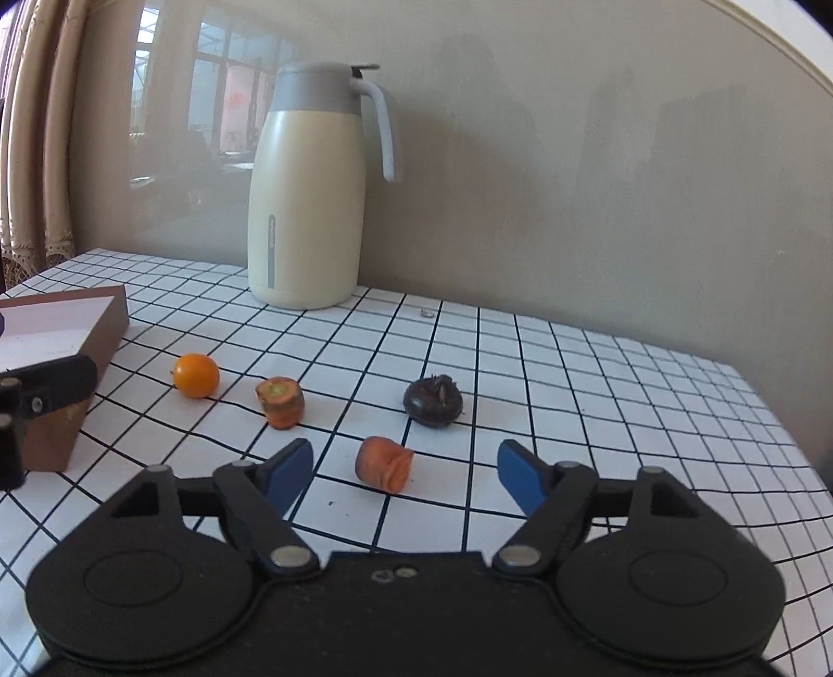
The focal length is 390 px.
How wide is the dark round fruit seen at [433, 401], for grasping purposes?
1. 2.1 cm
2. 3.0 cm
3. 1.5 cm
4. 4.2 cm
4. 4.2 cm
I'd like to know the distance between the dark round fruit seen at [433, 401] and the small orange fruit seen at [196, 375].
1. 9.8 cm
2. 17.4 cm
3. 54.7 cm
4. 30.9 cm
2. 17.4 cm
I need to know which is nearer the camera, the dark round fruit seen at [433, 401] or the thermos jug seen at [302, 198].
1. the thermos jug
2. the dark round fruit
2. the dark round fruit
